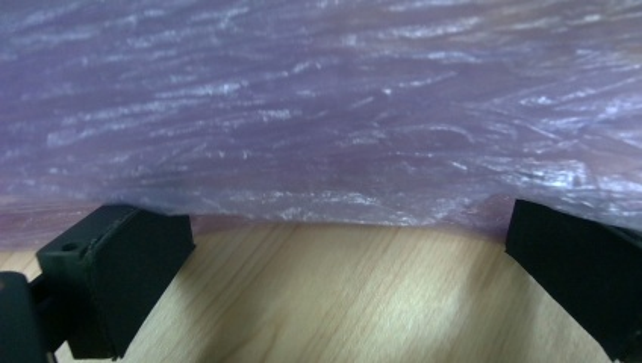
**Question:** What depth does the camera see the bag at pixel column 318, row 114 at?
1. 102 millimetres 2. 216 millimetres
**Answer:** 1

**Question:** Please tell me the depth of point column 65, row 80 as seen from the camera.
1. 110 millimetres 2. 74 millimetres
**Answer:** 1

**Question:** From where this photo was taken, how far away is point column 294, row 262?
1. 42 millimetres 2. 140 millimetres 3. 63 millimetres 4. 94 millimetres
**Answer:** 4

